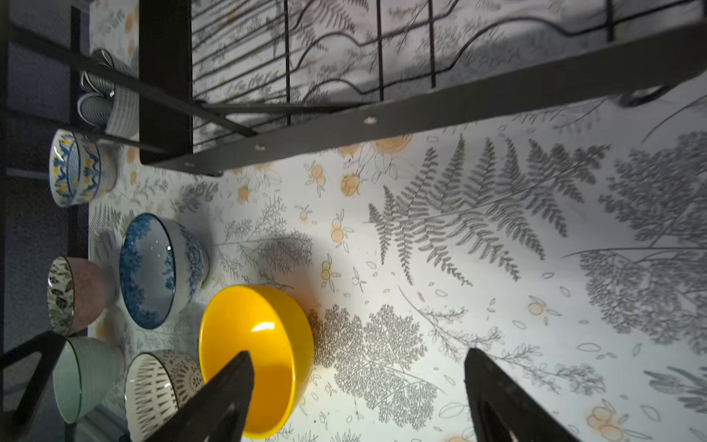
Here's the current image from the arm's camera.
Prompt: How far off is the yellow bowl at column 249, row 325 from the blue-and-white floral bowl at column 153, row 267? Report lengths in millimetres.
Response: 168mm

Prompt: How far is the blue-and-white floral bowl at column 153, row 267 beyond the yellow bowl at column 249, row 325 as seen from the camera? Report lengths in millimetres.
Response: 64mm

Prompt: If you measured straight from the spot at column 510, row 318 to the spot at column 614, row 68 with a ruler, what would you get? Report lengths in millimetres.
Response: 138mm

Prompt: Which one is closer up, the spot at column 614, row 68 or the spot at column 295, row 285?
Response: The spot at column 614, row 68

Prompt: Tell me if the spot at column 510, row 318 is beyond 100mm from the camera. (yes/no)
Response: Yes

Prompt: Tell me the distance from the camera to the spot at column 627, row 388. Report lengths in millimetres.
Response: 142mm

